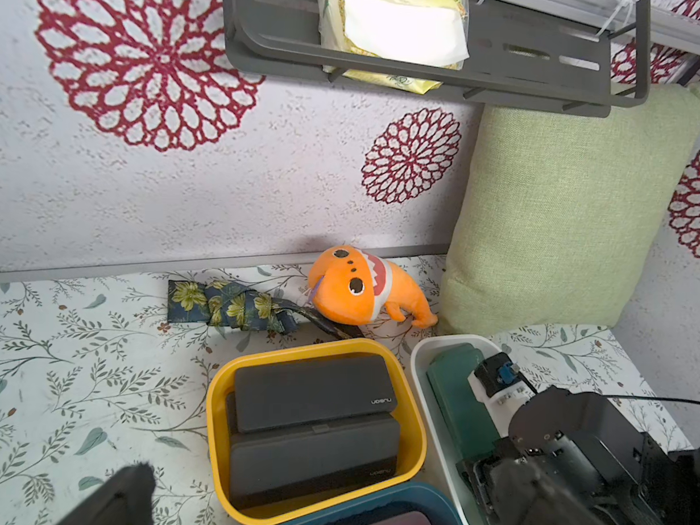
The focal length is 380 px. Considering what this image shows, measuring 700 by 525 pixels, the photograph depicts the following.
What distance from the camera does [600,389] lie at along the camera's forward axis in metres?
0.657

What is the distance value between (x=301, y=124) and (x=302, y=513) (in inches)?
16.17

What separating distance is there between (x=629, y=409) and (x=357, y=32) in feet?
2.303

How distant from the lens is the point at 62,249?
49.6cm

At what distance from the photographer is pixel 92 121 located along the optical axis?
0.395 meters

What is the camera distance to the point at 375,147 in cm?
55.6

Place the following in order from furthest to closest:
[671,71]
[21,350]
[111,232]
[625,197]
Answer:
1. [671,71]
2. [625,197]
3. [111,232]
4. [21,350]

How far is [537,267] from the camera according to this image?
21.98 inches

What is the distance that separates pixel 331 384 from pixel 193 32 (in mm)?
379

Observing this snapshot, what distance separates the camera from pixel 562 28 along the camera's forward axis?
44.8 centimetres

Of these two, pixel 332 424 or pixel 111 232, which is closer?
pixel 332 424

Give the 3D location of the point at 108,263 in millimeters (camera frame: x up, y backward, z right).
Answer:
(-2, -535, -347)

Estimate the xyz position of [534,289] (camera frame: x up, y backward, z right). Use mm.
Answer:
(-39, -580, 274)

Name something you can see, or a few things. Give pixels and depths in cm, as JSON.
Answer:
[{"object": "yellow tub", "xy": [220, 432], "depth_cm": 39.3}]

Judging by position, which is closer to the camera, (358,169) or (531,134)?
(531,134)

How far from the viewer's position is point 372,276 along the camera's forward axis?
53.4cm

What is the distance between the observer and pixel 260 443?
385 mm

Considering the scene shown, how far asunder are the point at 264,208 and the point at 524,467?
1.701 ft
